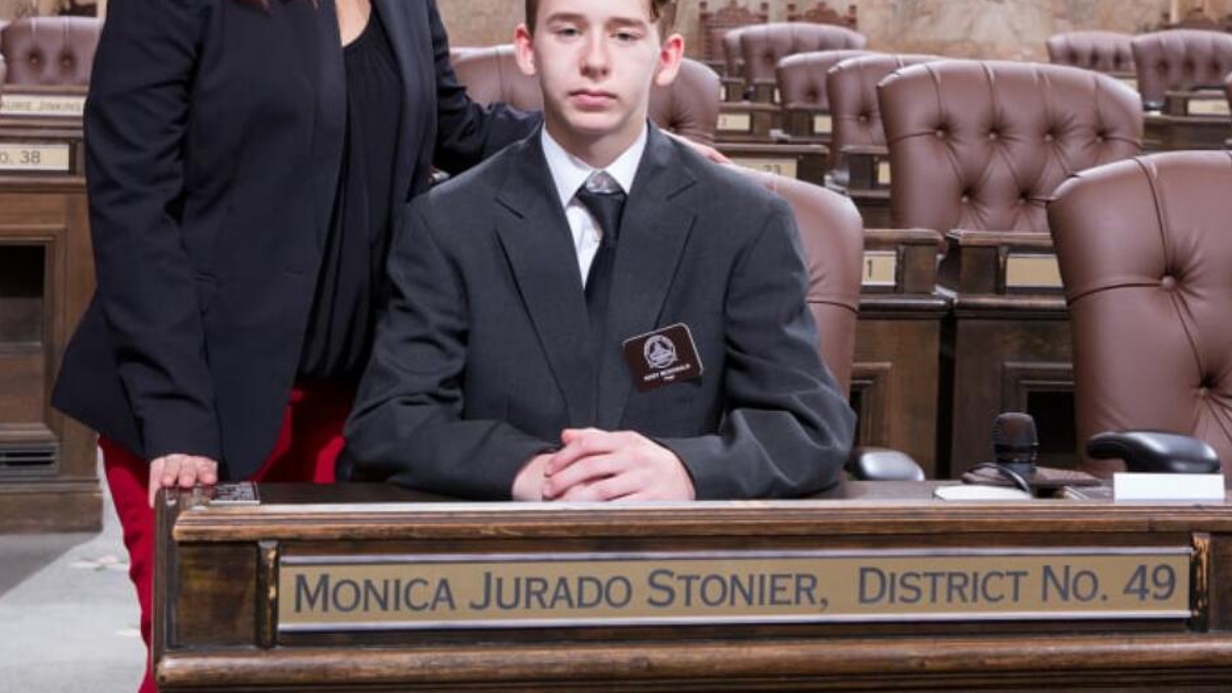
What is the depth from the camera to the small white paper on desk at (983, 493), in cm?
176.8
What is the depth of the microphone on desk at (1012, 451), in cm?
189.9
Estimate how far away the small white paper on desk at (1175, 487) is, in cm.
171.3
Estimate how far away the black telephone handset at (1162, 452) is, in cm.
201.6
